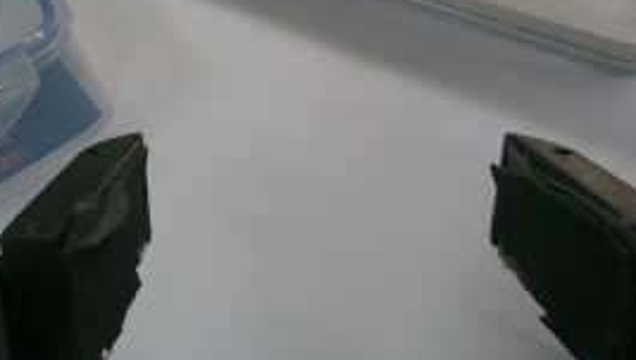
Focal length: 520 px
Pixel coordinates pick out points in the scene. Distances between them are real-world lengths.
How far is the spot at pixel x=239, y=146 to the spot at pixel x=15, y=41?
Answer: Around 10.5 cm.
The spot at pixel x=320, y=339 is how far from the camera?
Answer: Around 19.9 cm.
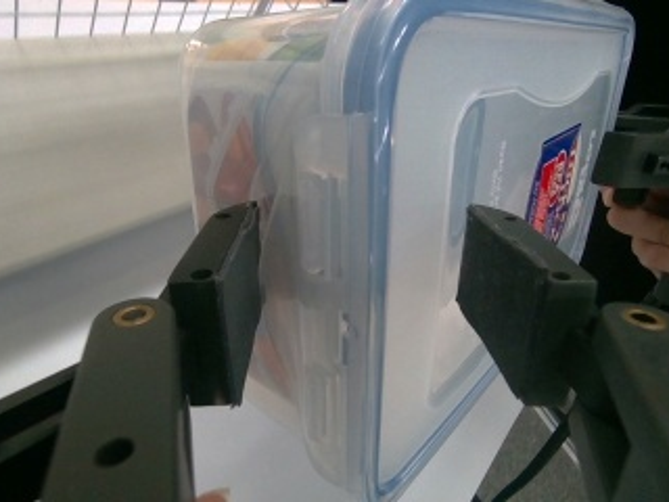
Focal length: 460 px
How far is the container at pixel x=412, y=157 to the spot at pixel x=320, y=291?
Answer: Around 3.6 cm.
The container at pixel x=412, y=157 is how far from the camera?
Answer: Around 9.7 cm.
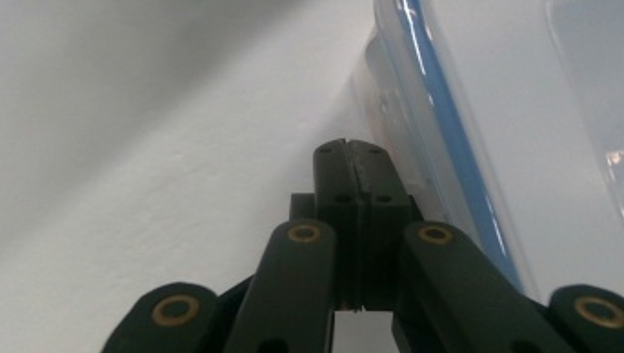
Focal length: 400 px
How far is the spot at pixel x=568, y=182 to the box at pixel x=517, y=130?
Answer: Around 2.7 cm.
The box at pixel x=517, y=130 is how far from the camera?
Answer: Around 13.8 cm.
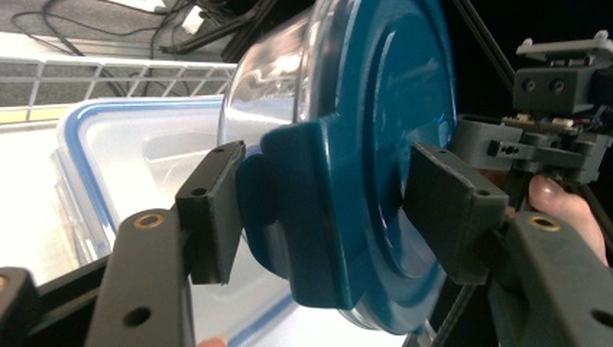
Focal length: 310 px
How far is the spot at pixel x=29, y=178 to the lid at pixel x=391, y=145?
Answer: Around 36.4 cm.
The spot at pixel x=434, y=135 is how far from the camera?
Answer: Around 16.5 cm.
